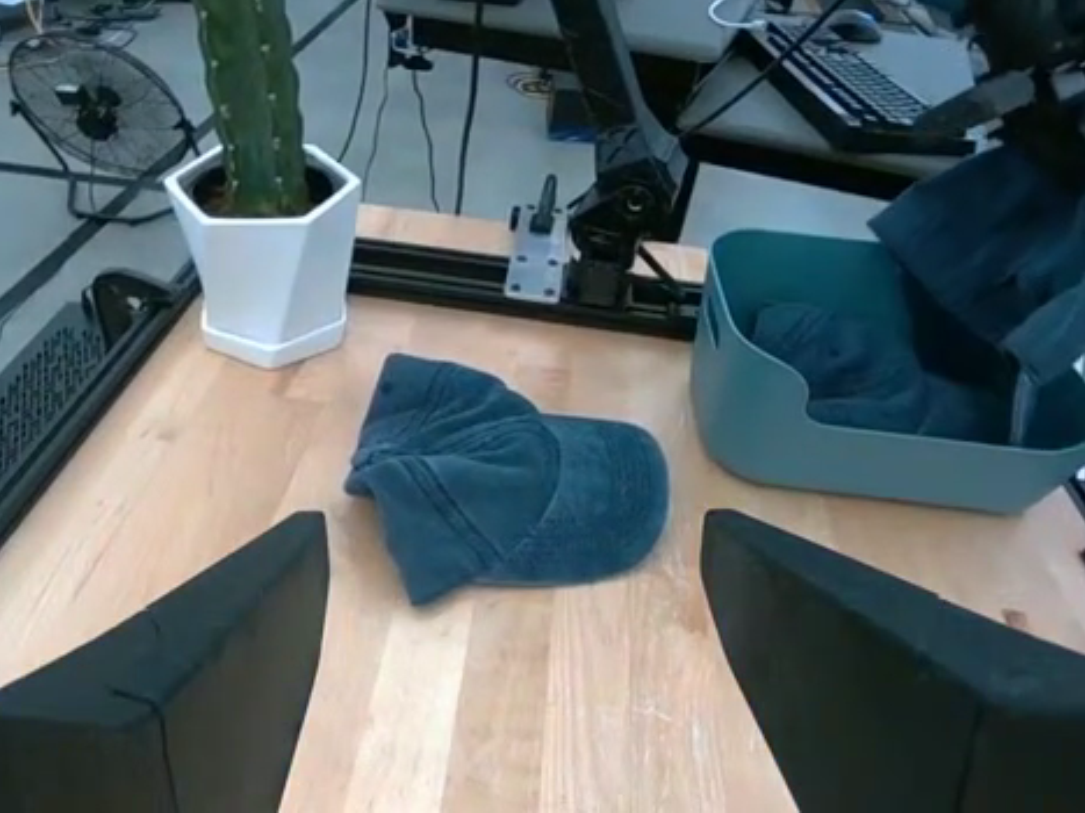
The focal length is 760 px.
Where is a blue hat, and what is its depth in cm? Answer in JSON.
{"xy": [519, 491], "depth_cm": 47.2}
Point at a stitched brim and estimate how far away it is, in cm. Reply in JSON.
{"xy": [598, 533], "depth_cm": 47.9}
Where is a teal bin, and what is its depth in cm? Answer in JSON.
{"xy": [788, 451], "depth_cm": 51.7}
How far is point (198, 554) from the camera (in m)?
0.48
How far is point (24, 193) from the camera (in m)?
2.71
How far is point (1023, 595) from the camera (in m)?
0.48
